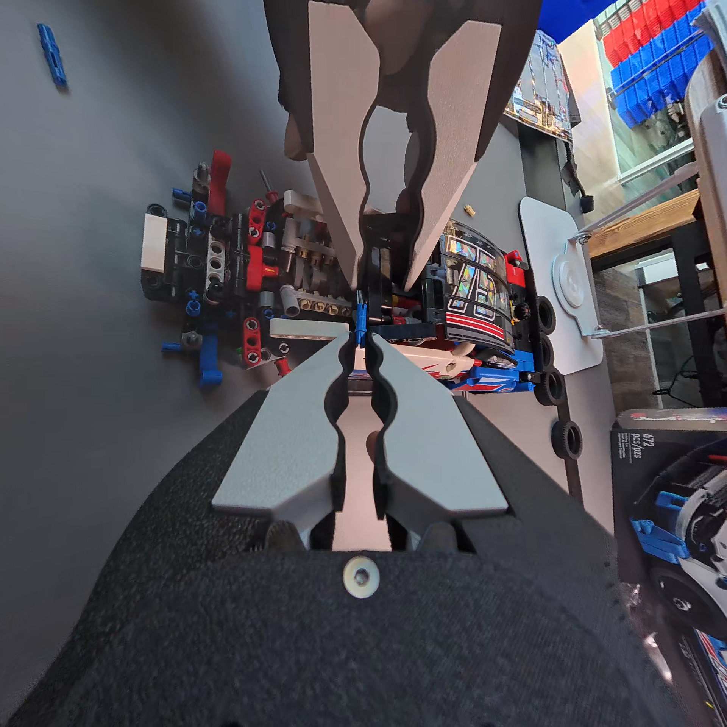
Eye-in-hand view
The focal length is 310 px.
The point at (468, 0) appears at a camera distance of 10.4 cm.
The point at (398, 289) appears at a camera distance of 17.0 cm.
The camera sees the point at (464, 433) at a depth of 8.2 cm.
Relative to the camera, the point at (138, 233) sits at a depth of 14.9 cm.
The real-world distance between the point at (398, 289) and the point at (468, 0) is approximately 10.7 cm.
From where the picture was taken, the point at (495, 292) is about 19.4 cm away.
